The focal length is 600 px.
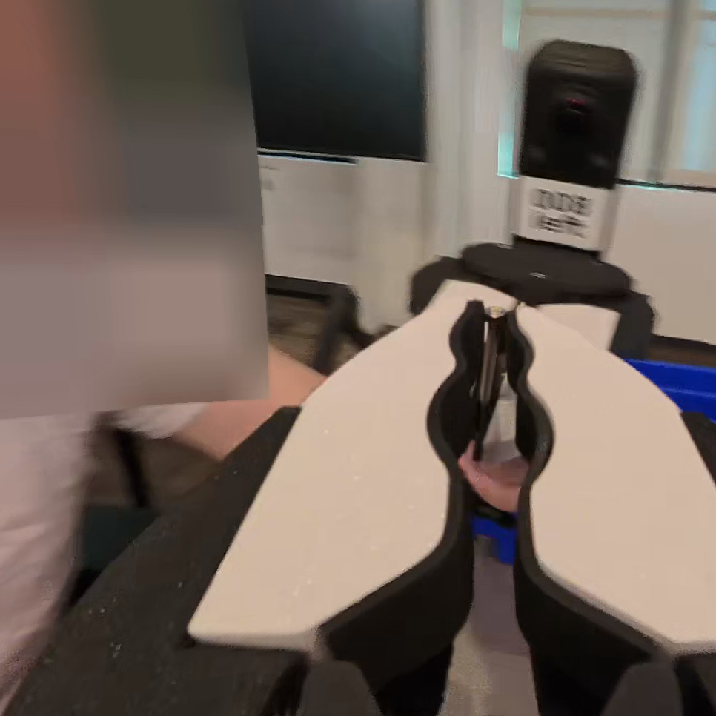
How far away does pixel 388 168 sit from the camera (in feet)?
9.063

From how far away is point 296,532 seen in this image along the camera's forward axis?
3.03 inches

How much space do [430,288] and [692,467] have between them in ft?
0.470

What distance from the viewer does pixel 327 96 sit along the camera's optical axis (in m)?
1.701

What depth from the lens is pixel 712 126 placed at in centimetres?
236.1

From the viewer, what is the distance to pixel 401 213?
2830 millimetres

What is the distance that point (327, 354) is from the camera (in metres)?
1.922

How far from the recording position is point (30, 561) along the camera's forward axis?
0.455 metres

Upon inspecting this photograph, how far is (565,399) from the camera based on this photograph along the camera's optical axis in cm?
9.1

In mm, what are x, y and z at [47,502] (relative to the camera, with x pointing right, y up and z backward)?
(-196, -96, -460)

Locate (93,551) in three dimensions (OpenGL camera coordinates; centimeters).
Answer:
(-24.4, -18.9, -66.5)

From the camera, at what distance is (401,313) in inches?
120.00

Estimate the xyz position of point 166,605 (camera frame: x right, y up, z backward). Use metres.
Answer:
(-0.019, -0.027, -0.071)
